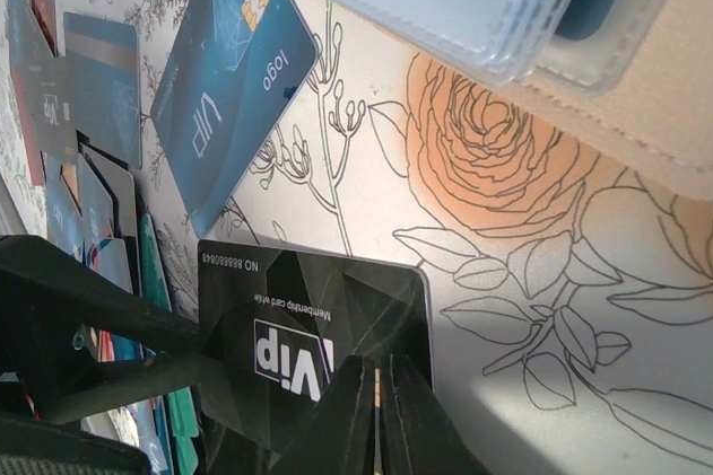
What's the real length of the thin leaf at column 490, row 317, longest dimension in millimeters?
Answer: About 13mm
